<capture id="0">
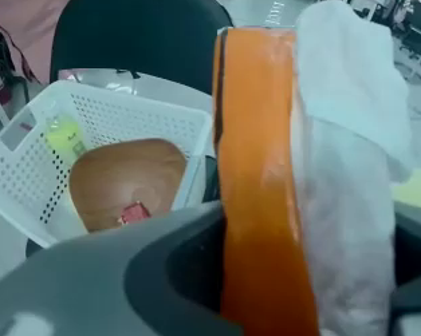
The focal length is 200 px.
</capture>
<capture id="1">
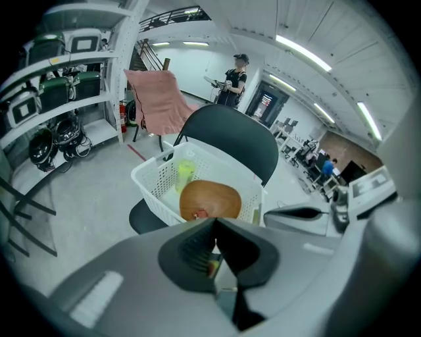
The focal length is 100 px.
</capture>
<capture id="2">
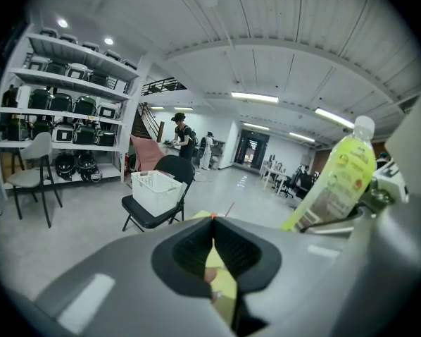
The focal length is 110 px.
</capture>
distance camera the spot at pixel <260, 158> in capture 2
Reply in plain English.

The camera sees the spot at pixel <260, 158> in capture 2 at a depth of 4977 millimeters.

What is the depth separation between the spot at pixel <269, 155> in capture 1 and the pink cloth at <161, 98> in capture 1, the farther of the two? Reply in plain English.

The camera's distance to the pink cloth at <161, 98> in capture 1 is greater than its distance to the spot at pixel <269, 155> in capture 1 by 263 millimeters.

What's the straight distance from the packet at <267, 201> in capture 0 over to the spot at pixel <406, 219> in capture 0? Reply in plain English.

The vector from the packet at <267, 201> in capture 0 to the spot at pixel <406, 219> in capture 0 has a length of 60 millimeters.

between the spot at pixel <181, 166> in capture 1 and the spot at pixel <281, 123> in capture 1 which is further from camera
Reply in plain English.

Of the spot at pixel <181, 166> in capture 1 and the spot at pixel <281, 123> in capture 1, the camera is farther from the spot at pixel <281, 123> in capture 1.

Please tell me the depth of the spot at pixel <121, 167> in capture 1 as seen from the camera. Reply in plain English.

Relative to the camera, the spot at pixel <121, 167> in capture 1 sits at a depth of 784 millimeters.

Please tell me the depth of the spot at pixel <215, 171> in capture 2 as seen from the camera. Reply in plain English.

The spot at pixel <215, 171> in capture 2 is at a depth of 4324 millimeters.

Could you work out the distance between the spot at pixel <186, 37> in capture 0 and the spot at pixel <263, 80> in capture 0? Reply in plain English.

Going straight from the spot at pixel <186, 37> in capture 0 to the spot at pixel <263, 80> in capture 0 covers 319 millimeters.

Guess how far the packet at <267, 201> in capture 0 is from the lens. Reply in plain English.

The packet at <267, 201> in capture 0 sits 84 millimeters from the camera.

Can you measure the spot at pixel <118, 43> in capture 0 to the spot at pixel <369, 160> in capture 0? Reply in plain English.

The actual distance between the spot at pixel <118, 43> in capture 0 and the spot at pixel <369, 160> in capture 0 is close to 455 millimeters.

